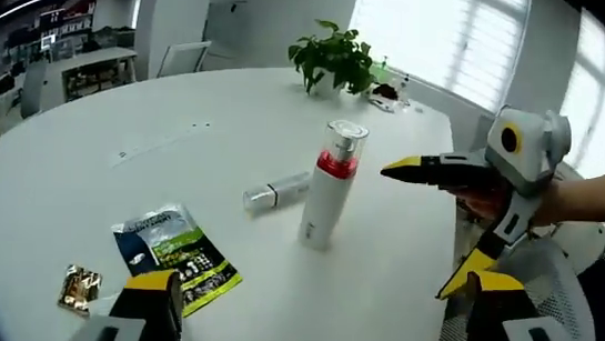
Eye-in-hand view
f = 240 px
- Give an estimate of the distance between the small white container near (338, 161) and the potted plant near (335, 63). In cm, please.
= 73.6
- Determine the physical width of the small white container near (338, 161). In cm, please.
= 4.2
- Does the potted plant or the small white container near (338, 161) sit farther from the camera?
= potted plant
